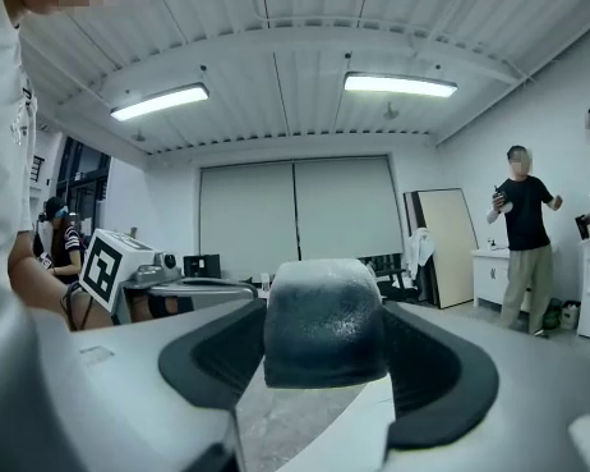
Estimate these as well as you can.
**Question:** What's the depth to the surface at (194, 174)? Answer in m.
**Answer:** 3.38 metres

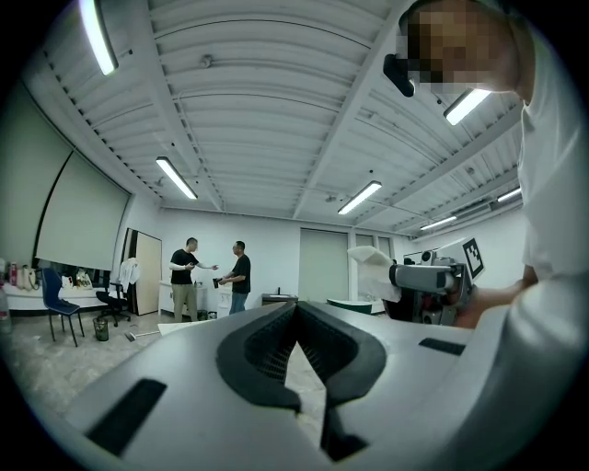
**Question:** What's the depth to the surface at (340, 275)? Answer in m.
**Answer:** 4.05 metres

